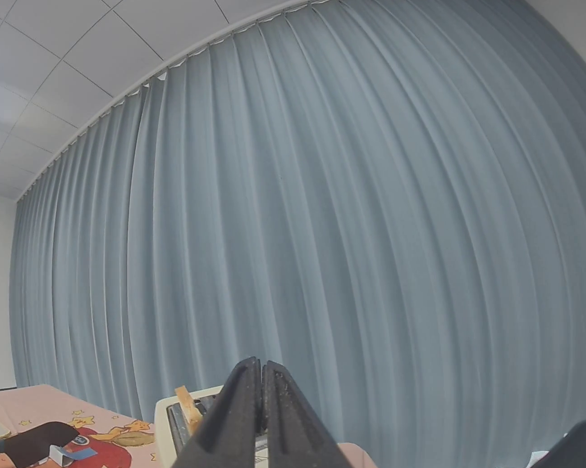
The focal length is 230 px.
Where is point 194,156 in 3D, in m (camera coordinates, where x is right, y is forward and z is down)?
(-0.519, 1.160, -0.425)

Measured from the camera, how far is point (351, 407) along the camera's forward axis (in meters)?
0.74

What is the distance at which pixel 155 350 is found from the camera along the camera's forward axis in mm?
990

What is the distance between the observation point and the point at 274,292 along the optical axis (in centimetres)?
89.4

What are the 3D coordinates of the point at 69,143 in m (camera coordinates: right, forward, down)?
(-2.380, 1.763, -1.032)

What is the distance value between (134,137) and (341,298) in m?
1.68

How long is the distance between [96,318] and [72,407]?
96.0cm

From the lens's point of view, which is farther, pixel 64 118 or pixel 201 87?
pixel 64 118

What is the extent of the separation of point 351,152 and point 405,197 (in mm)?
284

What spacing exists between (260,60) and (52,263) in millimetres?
2376

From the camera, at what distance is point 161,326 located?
976mm

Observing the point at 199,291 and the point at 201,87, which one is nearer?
the point at 199,291

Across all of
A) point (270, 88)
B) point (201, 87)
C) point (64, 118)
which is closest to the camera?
point (270, 88)

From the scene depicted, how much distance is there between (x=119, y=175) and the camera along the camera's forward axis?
1325 millimetres

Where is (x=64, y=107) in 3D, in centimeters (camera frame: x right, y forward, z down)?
(-205.2, 138.5, -121.5)

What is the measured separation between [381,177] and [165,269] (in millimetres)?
1076

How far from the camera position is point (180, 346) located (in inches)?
38.18

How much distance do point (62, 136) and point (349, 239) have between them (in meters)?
2.93

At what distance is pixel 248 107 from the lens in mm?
1137

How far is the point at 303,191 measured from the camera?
94.2 centimetres

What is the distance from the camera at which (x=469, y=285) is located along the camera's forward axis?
2.461ft

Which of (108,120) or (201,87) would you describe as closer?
(201,87)

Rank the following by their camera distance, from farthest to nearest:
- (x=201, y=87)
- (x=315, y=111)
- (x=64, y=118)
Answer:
(x=64, y=118)
(x=201, y=87)
(x=315, y=111)
